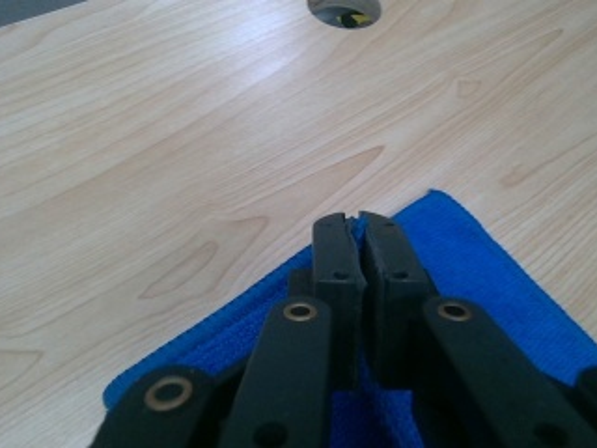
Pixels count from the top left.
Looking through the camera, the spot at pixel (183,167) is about 7.6 inches away.
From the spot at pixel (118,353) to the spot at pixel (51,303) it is 1.4 inches.
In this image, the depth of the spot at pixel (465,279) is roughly 6.7 inches.
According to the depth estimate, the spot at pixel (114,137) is 7.9 inches from the camera.
